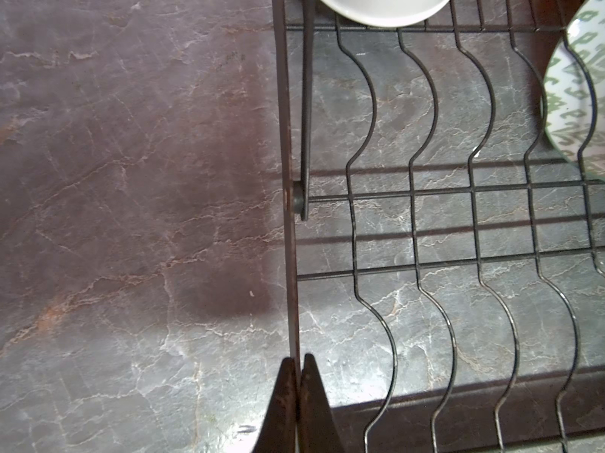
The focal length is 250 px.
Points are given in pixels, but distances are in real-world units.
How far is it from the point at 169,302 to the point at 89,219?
6.4 cm

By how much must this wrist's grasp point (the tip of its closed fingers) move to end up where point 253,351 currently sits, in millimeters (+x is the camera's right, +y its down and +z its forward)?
(-26, 17, 53)

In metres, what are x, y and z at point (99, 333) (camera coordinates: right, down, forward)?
(-0.113, 0.056, 0.139)

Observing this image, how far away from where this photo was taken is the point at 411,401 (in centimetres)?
15.5

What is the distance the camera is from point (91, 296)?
14.0 cm

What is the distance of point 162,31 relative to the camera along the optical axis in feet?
0.512

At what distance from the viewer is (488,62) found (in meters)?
0.178

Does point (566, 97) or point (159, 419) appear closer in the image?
point (159, 419)

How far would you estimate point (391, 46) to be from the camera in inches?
6.72

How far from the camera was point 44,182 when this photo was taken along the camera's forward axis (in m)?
0.142

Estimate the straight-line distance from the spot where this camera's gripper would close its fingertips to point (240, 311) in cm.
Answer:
6.4

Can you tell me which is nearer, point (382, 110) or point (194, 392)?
point (194, 392)

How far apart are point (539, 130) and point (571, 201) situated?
5.0 centimetres

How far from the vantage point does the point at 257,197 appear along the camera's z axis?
0.507ft

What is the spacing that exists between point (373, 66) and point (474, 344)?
0.178m

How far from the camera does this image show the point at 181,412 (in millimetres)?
141

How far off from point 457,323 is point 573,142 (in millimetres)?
127

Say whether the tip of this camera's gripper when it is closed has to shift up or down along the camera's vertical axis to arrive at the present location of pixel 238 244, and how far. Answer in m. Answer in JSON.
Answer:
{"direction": "up", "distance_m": 0.040}

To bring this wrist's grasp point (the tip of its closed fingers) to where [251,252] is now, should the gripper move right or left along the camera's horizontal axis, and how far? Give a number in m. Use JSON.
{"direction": "left", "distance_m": 0.028}

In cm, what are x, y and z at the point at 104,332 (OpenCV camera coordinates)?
(-11.0, 5.5, 14.0)

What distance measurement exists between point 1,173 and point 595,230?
1.218 ft

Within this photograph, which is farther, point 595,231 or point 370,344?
point 595,231

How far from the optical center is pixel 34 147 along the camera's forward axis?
14.3cm

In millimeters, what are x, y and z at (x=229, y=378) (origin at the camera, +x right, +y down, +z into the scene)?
(-42, 81, 145)

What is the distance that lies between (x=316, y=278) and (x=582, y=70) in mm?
203
